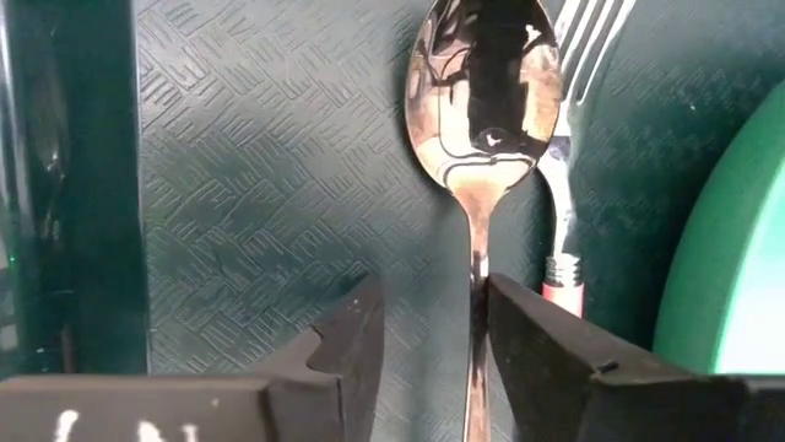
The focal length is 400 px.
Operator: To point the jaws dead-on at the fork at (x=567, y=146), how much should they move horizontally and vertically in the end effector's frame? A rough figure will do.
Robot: Shift 4 centimeters to the right and 4 centimeters up.
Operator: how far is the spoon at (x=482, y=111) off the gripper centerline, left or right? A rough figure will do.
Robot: Maybe 1 centimeter to the right.
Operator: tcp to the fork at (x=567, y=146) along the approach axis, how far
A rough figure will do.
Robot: It's 3 centimeters.
